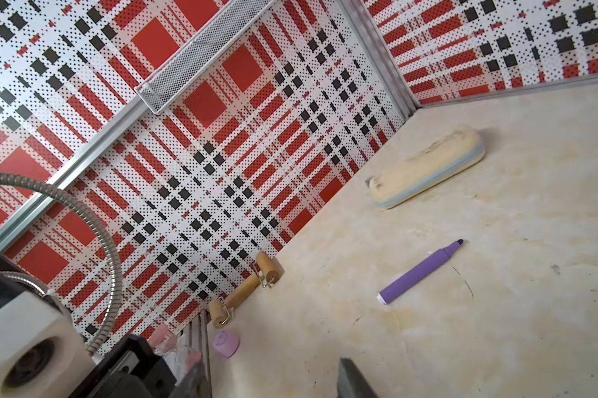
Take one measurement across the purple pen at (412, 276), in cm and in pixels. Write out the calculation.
Physical size ≈ 12.3 cm
Edges: (379, 301), (463, 240)
Size in the image = √((463 − 379)² + (301 − 240)²) = 104 px
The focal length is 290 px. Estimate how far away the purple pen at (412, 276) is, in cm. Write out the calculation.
Depth = focal length × physical size / size in the image = 290 × 12.3 / 104 = 34.3 cm
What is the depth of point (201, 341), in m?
0.623
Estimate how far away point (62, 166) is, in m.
0.566
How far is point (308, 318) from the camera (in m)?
0.452
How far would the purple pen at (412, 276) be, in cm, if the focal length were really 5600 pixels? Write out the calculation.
Depth = focal length × physical size / size in the image = 5600 × 12.3 / 104 = 662.3 cm
